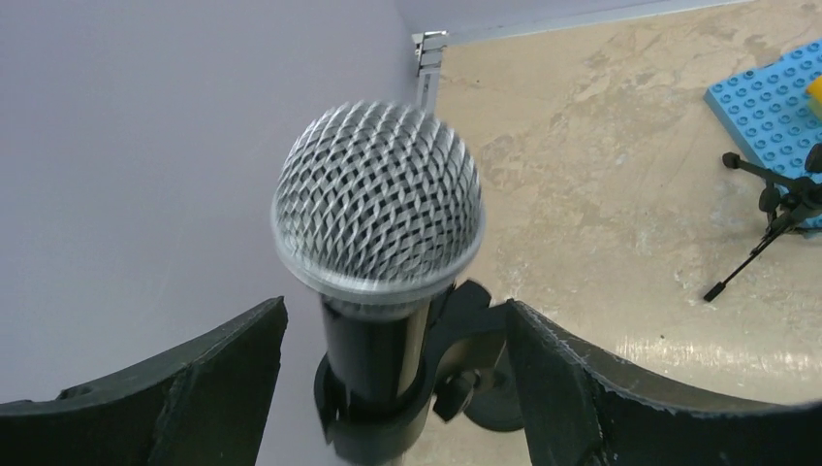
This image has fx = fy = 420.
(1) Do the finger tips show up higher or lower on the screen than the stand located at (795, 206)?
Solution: In the photo, the finger tips appear lower than the stand located at (795, 206).
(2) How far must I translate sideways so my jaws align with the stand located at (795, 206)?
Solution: 32.4 cm right to line up with the stand located at (795, 206).
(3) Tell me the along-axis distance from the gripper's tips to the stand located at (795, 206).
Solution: 16.6 cm or so.
